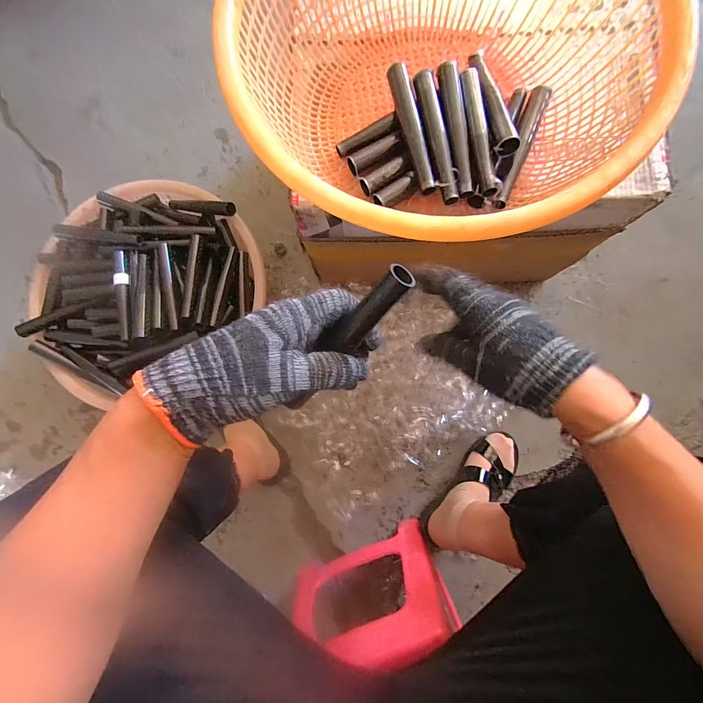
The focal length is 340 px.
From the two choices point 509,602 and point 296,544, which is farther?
point 296,544

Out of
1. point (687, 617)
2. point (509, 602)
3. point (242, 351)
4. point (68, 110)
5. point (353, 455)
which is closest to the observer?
point (242, 351)

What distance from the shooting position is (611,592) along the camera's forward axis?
0.32 metres

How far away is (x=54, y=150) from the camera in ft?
2.50

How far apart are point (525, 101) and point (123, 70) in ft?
2.78

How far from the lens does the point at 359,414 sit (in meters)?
0.65

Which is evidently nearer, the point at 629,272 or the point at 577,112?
the point at 577,112

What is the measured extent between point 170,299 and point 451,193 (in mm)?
436

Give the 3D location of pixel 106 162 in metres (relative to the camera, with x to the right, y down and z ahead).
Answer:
(-0.538, -0.416, 0.754)

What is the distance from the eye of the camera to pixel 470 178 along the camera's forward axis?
1.215ft

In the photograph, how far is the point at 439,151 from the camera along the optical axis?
37.0cm

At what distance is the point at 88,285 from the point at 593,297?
0.93 m

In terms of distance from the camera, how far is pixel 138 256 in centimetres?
55.5

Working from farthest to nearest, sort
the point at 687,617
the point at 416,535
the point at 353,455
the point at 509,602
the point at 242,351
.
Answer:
the point at 353,455 > the point at 416,535 > the point at 509,602 > the point at 687,617 > the point at 242,351

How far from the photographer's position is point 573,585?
1.112ft

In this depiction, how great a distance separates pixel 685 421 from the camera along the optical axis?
26.86 inches

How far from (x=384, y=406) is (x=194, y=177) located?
0.63 m

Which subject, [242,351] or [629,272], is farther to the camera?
[629,272]

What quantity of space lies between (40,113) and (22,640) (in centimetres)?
106.1

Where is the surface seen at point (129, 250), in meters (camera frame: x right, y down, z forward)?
(-0.361, -0.165, 0.557)

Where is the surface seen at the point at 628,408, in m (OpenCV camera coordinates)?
(0.180, 0.037, 0.223)

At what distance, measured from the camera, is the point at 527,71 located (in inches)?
16.40

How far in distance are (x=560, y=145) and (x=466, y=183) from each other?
0.409ft
